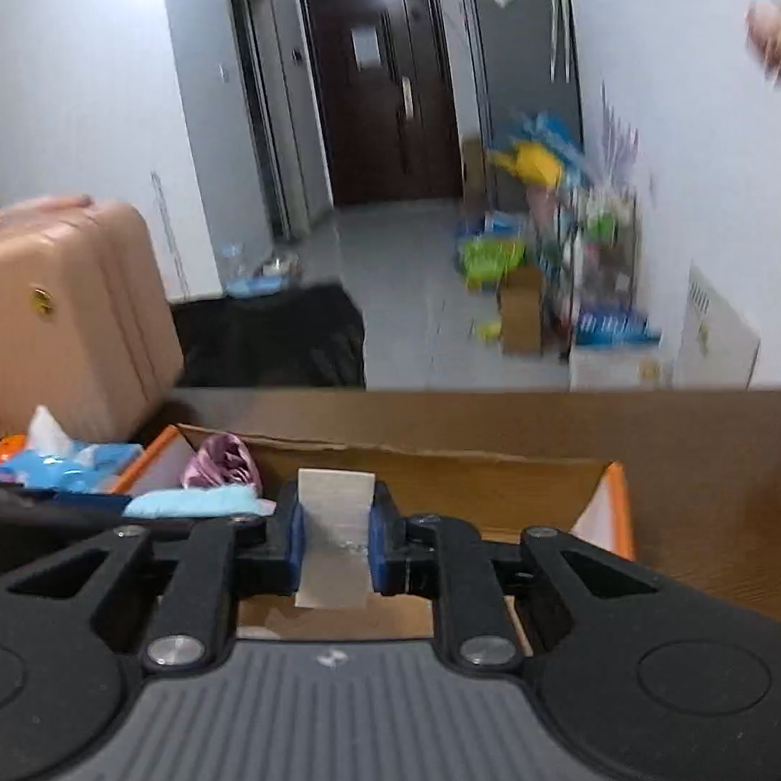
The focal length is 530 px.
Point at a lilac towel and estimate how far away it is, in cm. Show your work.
Position in the image: (224, 461)
Opposite edges: (191, 459), (256, 465)
Span in the image = √((256 − 191)² + (465 − 459)²) = 65 px
Physical span ≈ 4.8 cm
Depth = focal length × physical span ÷ span in the image = 530 × 4.8 ÷ 65 = 39.1 cm
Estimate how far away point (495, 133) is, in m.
2.527
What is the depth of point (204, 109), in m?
2.613
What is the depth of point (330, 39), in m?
3.971
